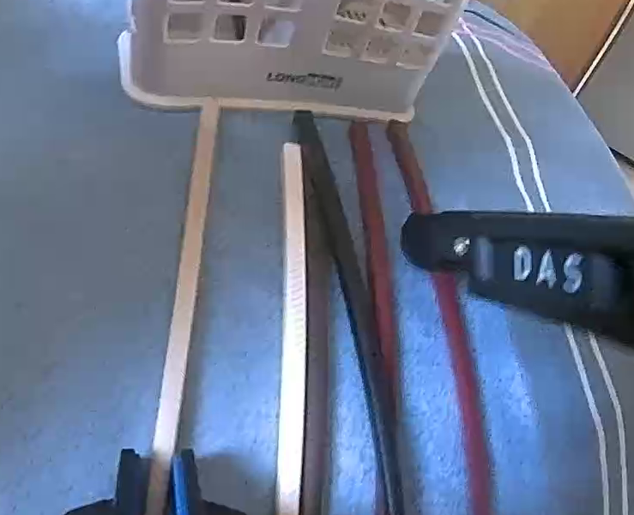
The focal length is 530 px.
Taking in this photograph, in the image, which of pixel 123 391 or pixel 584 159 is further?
pixel 584 159

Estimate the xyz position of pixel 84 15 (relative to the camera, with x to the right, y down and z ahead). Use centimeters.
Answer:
(-9.9, -11.8, 21.2)

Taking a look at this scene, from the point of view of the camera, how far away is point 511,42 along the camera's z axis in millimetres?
338

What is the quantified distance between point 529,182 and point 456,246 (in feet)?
0.38

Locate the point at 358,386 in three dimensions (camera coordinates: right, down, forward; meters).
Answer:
(0.013, 0.036, 0.149)

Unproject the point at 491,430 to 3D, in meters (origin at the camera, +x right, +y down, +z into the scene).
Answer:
(0.058, 0.051, 0.156)

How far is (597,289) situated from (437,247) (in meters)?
0.06

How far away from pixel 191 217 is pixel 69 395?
0.07 metres

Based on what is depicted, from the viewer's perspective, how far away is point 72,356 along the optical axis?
12.2 cm

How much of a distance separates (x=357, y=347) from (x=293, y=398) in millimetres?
28

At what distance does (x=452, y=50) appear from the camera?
0.29 m

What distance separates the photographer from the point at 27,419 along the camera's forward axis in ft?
0.35

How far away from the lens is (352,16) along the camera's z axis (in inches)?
7.56

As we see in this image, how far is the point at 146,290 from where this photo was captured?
142mm

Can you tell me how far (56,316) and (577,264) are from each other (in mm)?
140

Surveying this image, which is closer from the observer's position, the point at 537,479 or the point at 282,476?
the point at 282,476

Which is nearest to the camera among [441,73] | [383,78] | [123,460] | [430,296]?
[123,460]

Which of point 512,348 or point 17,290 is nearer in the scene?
point 17,290

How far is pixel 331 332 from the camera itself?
15.6cm

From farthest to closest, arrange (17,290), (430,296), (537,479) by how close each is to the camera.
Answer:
(430,296), (537,479), (17,290)

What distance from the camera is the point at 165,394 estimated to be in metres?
0.12

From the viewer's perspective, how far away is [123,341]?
0.13 meters

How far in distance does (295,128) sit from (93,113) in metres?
0.08
